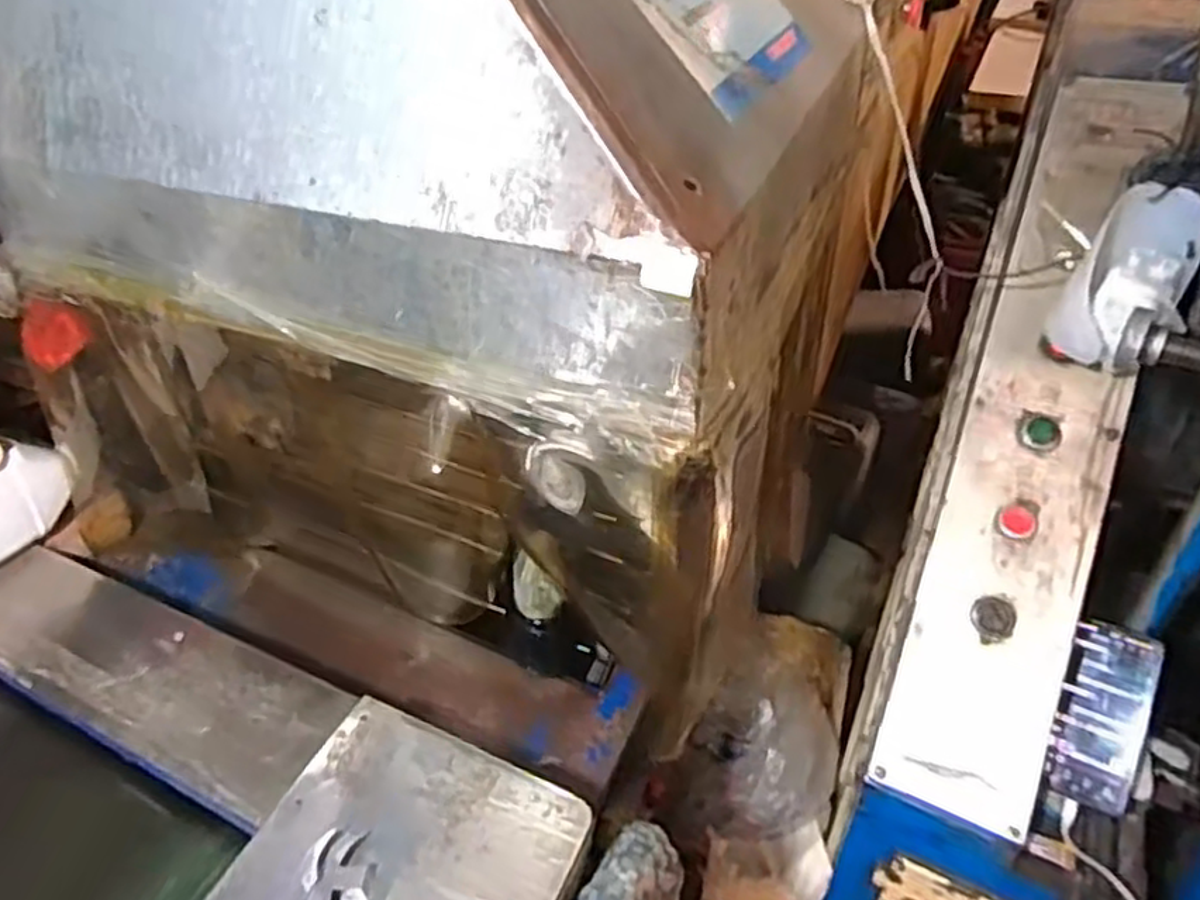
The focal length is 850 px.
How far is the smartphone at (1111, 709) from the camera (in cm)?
77.1
